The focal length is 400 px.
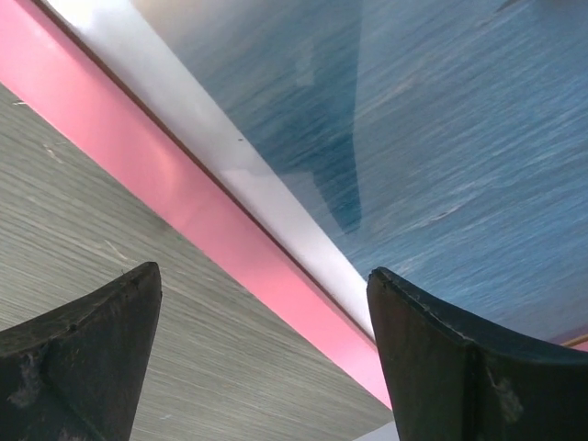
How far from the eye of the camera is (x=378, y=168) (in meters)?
0.155

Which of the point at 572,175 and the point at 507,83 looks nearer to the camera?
the point at 507,83

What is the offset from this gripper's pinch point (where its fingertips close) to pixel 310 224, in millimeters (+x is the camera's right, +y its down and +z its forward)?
(18, -18, 19)

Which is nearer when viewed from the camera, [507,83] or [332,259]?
[507,83]

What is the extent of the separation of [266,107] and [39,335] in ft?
0.305

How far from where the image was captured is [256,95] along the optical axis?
5.10 inches

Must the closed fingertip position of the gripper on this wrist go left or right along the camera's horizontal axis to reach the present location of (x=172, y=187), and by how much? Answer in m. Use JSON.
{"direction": "left", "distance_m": 0.032}

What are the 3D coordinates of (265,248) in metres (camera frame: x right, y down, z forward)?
(-0.012, 0.011, 0.161)

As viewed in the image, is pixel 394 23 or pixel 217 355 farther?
pixel 217 355

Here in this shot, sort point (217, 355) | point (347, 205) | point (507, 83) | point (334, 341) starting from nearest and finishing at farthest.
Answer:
point (507, 83)
point (347, 205)
point (334, 341)
point (217, 355)

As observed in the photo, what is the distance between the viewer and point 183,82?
123 mm

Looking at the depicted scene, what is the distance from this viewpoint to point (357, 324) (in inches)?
8.08

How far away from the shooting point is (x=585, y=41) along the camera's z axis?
135mm

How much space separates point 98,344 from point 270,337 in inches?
5.18

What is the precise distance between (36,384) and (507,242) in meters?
0.194

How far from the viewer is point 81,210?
0.485ft

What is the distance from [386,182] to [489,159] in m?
0.041

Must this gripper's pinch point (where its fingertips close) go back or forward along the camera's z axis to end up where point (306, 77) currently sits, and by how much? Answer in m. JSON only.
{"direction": "back", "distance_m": 0.020}

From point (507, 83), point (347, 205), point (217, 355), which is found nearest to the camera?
point (507, 83)

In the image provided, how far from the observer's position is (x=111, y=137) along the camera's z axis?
0.127 meters

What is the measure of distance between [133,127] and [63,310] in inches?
2.45

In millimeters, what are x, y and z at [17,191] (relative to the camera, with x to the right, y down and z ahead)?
(-101, -11, 139)

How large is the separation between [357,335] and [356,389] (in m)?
0.091

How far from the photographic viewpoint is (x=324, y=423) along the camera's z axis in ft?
0.961

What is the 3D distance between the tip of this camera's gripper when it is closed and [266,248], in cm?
1.5

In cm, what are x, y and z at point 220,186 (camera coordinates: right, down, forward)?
(-2.8, -1.2, 14.6)

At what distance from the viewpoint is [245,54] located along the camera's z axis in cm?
12.1
